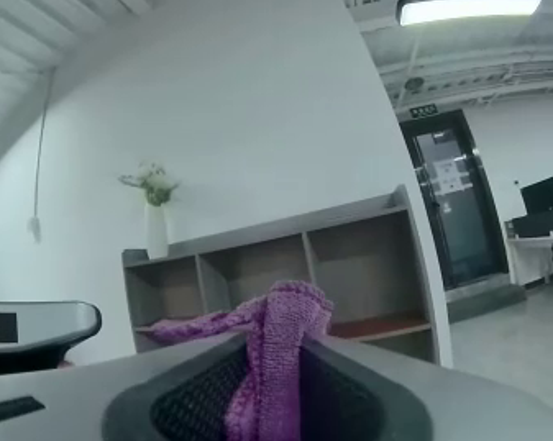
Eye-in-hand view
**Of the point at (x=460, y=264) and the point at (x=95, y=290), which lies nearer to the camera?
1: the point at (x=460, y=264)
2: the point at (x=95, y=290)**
2

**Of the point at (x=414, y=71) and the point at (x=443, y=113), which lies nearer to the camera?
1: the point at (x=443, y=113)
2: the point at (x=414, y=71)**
2

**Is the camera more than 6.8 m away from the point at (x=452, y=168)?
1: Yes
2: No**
2

